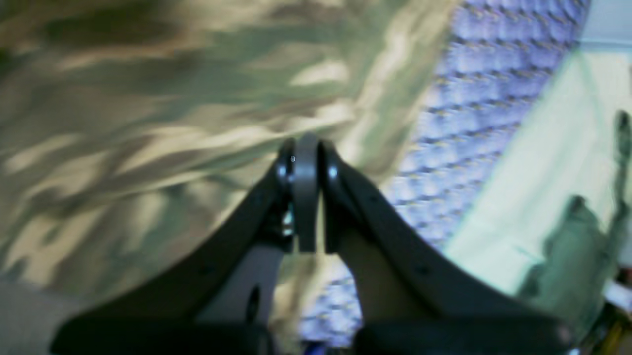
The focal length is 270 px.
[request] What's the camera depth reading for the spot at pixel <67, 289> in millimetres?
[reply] ~151 mm
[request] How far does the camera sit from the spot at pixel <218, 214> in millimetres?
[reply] ~183 mm
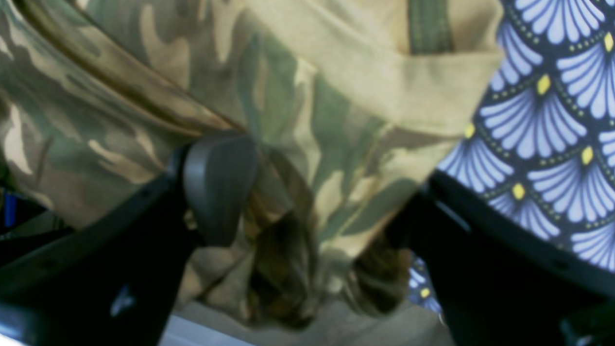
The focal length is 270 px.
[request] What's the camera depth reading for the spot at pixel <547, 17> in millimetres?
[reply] ~83 mm
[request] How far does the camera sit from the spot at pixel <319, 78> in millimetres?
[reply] ~87 mm
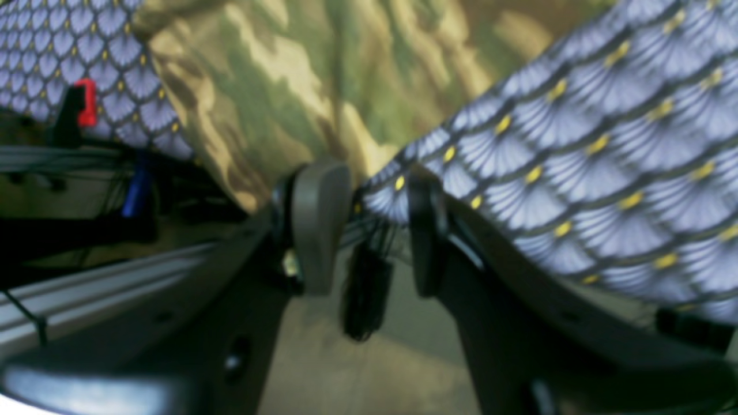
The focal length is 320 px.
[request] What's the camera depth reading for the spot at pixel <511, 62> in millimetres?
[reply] ~145 mm
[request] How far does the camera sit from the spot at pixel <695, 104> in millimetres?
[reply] ~124 mm
